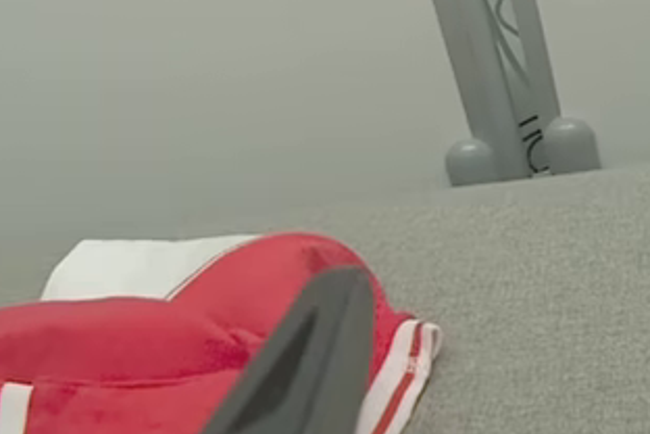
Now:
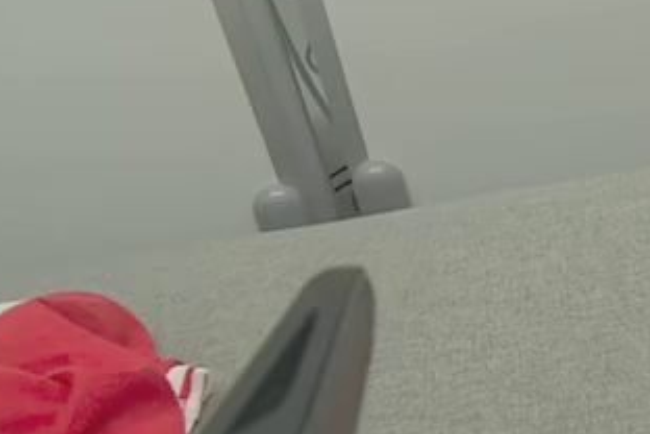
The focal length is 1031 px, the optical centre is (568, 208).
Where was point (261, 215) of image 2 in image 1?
[452, 169]
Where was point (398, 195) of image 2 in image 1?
[589, 153]
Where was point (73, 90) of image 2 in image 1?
[281, 40]
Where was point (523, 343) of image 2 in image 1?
out of view
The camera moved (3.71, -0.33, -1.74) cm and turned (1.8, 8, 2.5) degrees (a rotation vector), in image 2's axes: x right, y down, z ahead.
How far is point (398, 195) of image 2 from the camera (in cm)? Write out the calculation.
In image 1: (589, 153)
Lens distortion: small
Without the rotation = (589, 153) rotated by (-1.8, -8, -2.5) degrees = (443, 187)
Disparity in x = 443 - 398 = 45 px
Pixels from centre = 443 - 568 = -125 px
Depth = (focal length × move right - pixels from centre × move ahead) / disparity = (1031 × 3.71 - (-125) × (-1.74)) / 45 = (3825.01 - 217.5) / 45 = 3607.51 / 45 = 80.2 cm
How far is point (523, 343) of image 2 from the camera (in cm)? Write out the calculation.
In image 1: out of view, so can't triangulate
Depth by eye ≈ 35.7 cm
